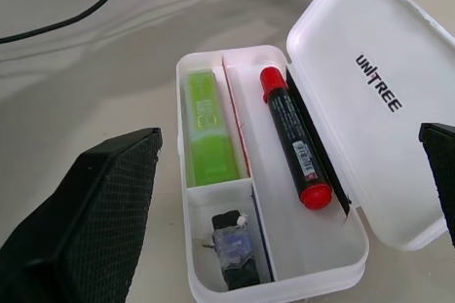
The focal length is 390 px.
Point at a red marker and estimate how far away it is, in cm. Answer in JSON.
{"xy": [313, 187], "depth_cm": 21.1}
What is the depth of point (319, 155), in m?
0.23
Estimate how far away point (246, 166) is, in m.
0.24
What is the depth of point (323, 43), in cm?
29.4
